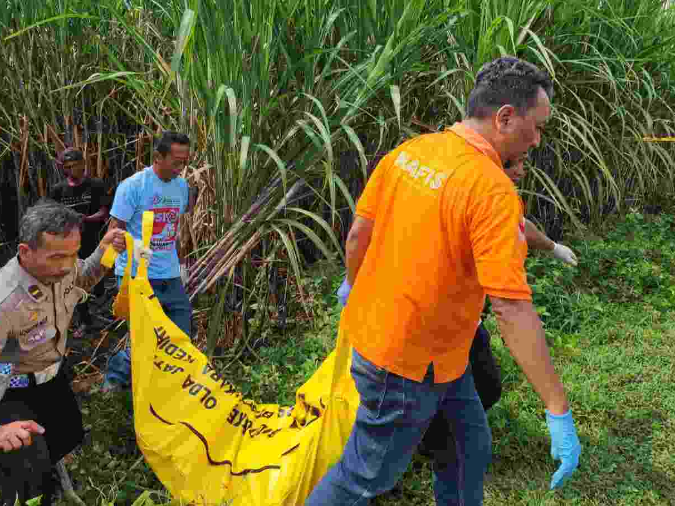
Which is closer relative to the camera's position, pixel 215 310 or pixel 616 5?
pixel 215 310

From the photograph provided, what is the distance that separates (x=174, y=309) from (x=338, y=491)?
1.58m

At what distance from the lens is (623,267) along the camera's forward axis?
486 cm

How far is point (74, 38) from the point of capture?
3868 mm

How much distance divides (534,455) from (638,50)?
3.63 metres

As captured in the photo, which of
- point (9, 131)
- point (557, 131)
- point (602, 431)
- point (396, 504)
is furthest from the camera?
point (557, 131)

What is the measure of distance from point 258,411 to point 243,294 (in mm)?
978

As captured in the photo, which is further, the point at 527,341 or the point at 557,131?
the point at 557,131

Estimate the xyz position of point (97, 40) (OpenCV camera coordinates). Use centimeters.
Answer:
(-142, -125, 386)

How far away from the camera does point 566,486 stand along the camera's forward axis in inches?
106

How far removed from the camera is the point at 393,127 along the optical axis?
3.82 metres

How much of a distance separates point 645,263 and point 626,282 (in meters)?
0.26

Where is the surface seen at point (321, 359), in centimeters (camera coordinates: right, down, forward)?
(-8, 55, 337)

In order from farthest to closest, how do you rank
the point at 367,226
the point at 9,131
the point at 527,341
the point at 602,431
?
1. the point at 9,131
2. the point at 602,431
3. the point at 367,226
4. the point at 527,341

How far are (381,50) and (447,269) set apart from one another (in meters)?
2.07

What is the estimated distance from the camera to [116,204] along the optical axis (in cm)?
324

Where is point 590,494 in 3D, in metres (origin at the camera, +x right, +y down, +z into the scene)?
(1.03, 0.99, 2.66)

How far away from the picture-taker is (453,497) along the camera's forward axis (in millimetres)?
2137

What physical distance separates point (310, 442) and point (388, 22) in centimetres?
243

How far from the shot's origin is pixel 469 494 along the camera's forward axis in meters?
2.11

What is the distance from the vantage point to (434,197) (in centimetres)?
172

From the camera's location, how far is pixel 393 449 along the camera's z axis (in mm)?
1870
